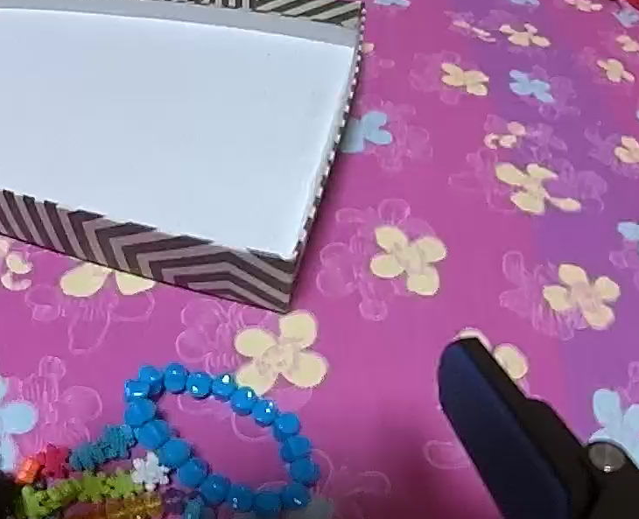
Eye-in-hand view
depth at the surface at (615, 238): 26.7 cm
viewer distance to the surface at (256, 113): 29.9 cm
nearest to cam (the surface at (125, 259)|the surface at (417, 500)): The surface at (417, 500)
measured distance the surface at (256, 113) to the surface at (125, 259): 13.0 cm
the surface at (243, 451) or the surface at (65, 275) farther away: The surface at (65, 275)
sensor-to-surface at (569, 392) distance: 20.7 cm
